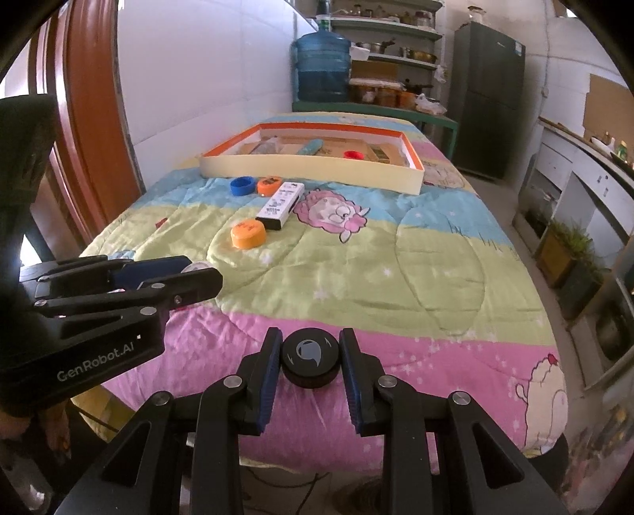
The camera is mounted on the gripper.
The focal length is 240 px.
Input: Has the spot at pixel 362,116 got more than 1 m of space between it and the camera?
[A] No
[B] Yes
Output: A
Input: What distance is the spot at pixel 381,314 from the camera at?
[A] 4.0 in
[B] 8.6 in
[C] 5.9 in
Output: C
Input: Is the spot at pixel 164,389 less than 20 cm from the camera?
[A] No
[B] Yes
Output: B
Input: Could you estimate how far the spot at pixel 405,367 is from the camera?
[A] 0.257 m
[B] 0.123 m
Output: B
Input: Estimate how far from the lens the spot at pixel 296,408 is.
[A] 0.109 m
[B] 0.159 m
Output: A
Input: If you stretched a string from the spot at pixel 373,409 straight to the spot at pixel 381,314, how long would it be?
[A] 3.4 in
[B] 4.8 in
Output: A
